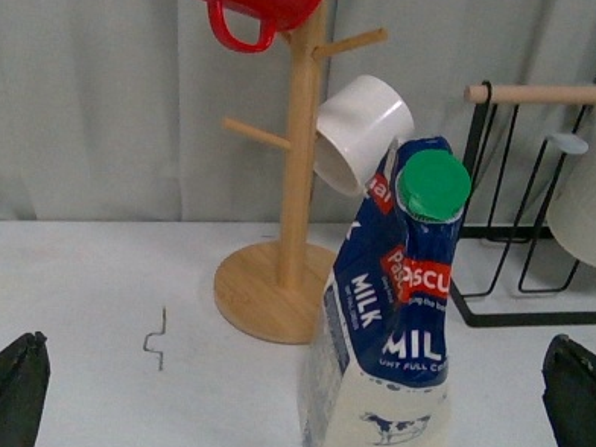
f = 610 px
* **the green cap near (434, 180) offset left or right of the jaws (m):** right by 0.08
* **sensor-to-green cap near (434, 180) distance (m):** 0.26
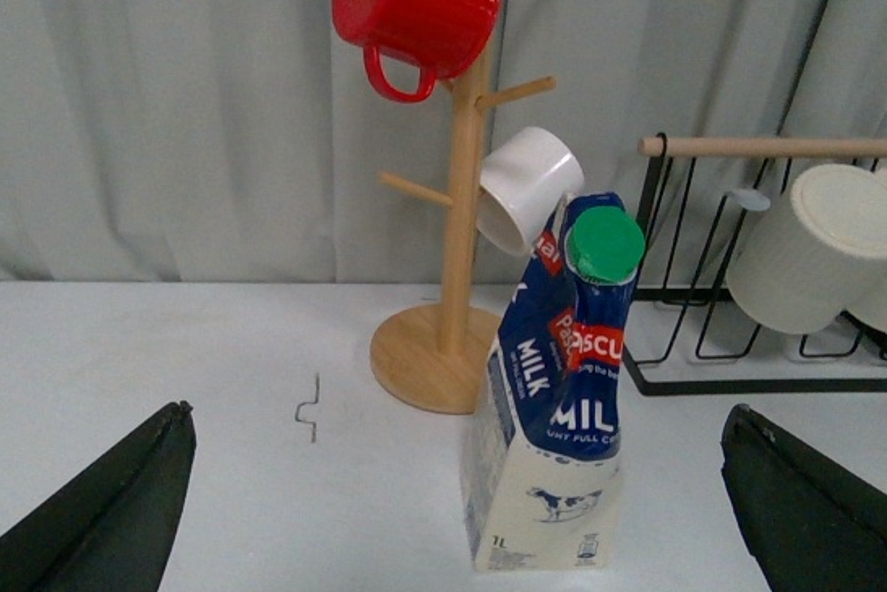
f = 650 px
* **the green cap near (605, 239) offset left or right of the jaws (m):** right by 0.08
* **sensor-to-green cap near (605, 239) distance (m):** 0.26
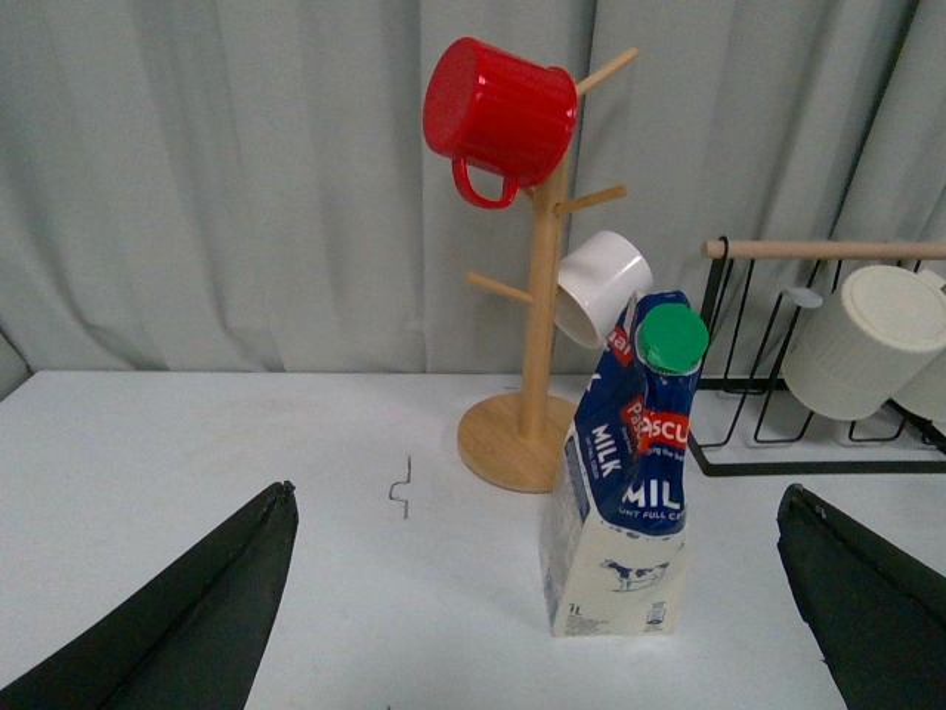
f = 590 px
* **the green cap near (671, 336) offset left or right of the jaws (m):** right by 0.08
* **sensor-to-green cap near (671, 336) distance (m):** 0.26
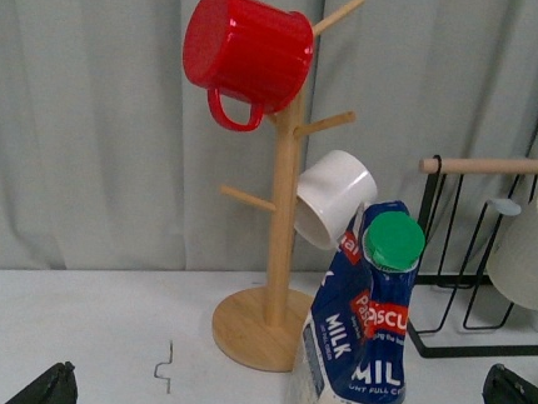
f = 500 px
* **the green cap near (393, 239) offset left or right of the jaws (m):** right by 0.08
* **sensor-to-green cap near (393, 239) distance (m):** 0.26
